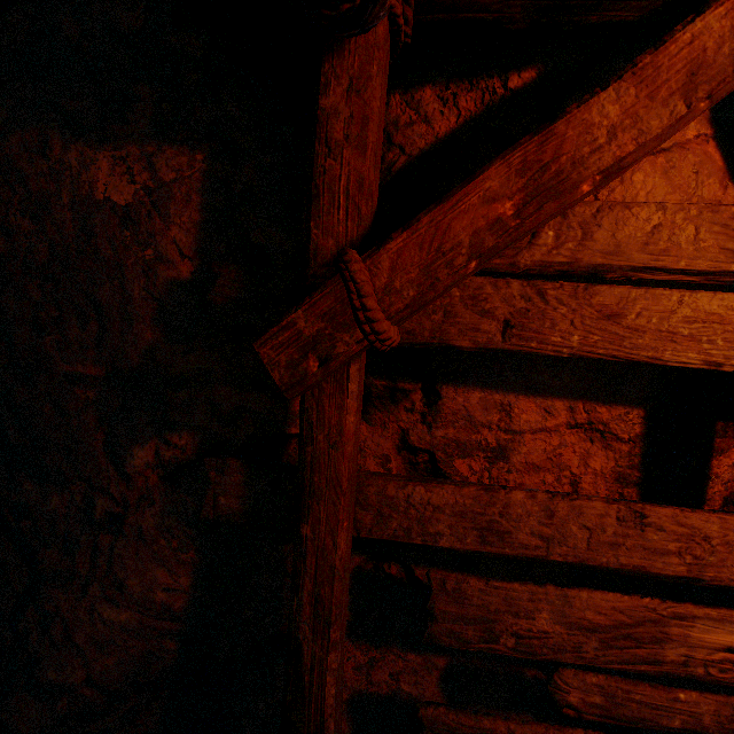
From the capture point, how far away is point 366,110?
104 cm

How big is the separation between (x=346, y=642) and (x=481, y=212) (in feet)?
5.68

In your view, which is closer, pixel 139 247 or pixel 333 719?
pixel 333 719

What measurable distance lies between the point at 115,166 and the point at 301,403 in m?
1.27

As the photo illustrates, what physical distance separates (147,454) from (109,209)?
1.02 m

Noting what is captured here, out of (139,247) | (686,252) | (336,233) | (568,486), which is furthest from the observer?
(568,486)

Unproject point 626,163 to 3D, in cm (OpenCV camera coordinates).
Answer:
(61, -48, 86)

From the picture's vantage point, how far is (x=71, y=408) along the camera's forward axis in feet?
5.54

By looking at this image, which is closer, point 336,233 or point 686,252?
point 336,233

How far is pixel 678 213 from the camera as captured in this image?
1153mm

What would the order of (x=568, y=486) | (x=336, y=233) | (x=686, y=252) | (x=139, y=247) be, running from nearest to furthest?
(x=336, y=233) < (x=686, y=252) < (x=139, y=247) < (x=568, y=486)

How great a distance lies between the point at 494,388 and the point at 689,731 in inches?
50.4

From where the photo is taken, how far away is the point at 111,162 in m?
1.47

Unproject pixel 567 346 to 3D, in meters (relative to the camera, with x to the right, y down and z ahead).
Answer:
(0.65, -0.07, 1.20)

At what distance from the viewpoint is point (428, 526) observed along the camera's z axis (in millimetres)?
1247

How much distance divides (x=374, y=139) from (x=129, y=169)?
1072 millimetres

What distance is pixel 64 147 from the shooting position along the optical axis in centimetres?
150

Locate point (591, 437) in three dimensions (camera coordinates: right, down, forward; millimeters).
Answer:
(974, 306, 1595)

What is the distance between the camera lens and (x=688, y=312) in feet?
3.80

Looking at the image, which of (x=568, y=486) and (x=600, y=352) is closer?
(x=600, y=352)

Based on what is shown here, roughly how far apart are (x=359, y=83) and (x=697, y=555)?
1.77 m

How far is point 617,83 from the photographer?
844 millimetres

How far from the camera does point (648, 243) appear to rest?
45.8 inches
